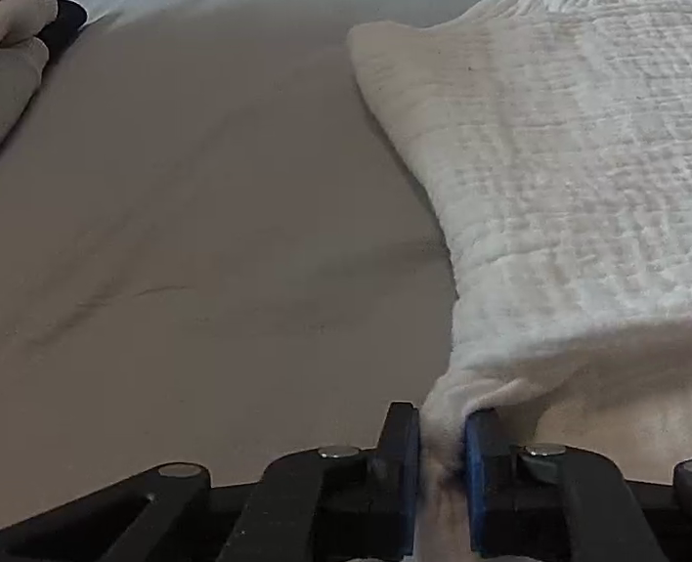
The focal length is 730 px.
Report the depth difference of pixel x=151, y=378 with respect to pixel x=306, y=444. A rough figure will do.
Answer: around 29 mm
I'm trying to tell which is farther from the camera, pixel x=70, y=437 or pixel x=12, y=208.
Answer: pixel x=12, y=208
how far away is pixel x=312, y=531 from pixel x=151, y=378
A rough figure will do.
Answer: around 129 mm
